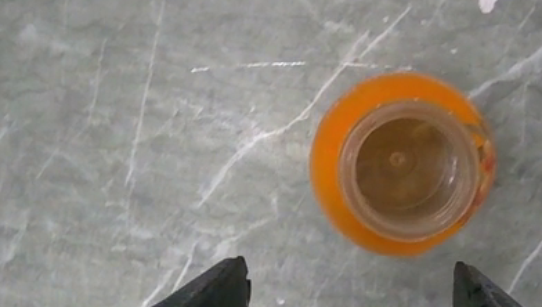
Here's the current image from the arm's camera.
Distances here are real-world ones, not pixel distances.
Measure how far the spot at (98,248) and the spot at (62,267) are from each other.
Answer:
2.0 cm
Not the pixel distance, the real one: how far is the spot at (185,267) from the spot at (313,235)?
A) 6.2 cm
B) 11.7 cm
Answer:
A
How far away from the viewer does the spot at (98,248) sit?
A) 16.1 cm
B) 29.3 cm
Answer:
B
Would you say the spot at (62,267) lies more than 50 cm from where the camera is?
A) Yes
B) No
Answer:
B
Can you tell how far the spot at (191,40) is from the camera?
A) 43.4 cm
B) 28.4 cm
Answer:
B
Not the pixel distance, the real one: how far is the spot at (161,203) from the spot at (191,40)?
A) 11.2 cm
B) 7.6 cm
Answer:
B
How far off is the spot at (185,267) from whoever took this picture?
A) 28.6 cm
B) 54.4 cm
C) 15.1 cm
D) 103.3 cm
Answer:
A
